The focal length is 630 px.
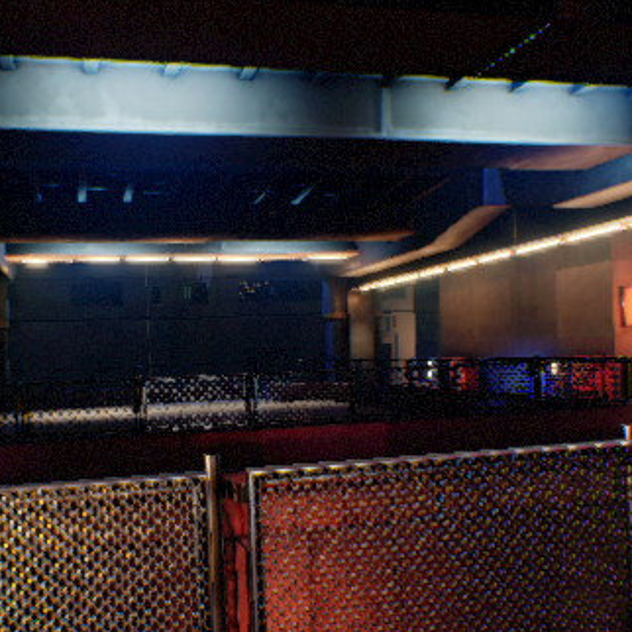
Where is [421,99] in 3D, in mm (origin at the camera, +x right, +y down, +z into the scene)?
(2319, -5244, 16557)

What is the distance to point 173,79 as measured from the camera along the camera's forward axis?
1421 centimetres

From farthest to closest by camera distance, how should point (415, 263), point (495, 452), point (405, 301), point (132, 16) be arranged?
1. point (405, 301)
2. point (415, 263)
3. point (132, 16)
4. point (495, 452)

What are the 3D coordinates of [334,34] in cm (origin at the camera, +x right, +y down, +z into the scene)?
(16, -446, 1058)

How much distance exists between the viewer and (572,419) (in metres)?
17.2

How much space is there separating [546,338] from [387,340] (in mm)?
21638

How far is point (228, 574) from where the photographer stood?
13417 mm

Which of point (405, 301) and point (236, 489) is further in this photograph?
point (405, 301)

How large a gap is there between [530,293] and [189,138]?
22102mm

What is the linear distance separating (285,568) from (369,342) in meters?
25.6

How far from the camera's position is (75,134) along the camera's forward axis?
13471 millimetres

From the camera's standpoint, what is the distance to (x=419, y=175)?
25496mm

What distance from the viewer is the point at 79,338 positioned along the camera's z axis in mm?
43210

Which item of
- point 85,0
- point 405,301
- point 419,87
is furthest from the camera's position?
point 405,301

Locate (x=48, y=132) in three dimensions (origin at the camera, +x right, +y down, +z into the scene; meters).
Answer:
(-5.94, -4.04, 13.18)

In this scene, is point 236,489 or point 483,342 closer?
point 236,489

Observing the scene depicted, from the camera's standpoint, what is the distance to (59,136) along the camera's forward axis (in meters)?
13.5

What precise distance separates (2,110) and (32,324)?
1276 inches

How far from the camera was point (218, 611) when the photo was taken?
286 centimetres

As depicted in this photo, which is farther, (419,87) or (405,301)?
(405,301)

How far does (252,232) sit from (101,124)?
13055 mm

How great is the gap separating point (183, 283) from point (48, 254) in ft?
66.4

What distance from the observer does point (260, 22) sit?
9897 mm
